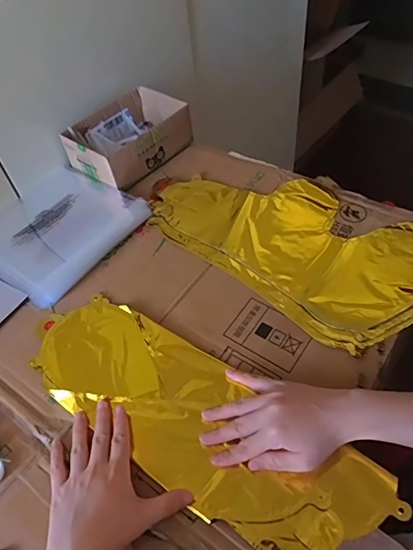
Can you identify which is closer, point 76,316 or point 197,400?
point 197,400

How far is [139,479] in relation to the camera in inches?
16.42

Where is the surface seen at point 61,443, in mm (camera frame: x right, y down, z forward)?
(-152, 177, 437)

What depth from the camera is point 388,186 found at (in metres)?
2.147

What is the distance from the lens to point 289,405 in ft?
1.352

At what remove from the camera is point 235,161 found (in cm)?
73.6

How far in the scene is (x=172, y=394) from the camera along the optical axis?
47.0 cm

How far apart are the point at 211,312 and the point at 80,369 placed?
0.564 feet

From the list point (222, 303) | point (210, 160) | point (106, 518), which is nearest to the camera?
point (106, 518)

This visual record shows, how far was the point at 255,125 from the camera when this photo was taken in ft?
4.706

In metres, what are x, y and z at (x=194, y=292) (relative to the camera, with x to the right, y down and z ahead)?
(-0.016, 0.024, 0.561)

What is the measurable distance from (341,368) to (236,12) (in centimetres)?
108.3

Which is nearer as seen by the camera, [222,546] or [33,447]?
[222,546]

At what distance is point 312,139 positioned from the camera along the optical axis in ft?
6.694

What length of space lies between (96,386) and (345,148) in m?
1.932

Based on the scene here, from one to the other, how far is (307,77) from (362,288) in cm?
153.7

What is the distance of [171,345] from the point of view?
50.1cm

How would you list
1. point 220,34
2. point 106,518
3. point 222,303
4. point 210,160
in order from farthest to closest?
1. point 220,34
2. point 210,160
3. point 222,303
4. point 106,518

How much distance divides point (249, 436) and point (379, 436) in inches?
4.90

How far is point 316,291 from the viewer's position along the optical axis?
0.545m

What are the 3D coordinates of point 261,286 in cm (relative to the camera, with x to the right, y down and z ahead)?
(7.2, 1.5, 55.6)

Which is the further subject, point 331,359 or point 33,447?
point 331,359

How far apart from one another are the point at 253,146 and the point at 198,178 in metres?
0.858
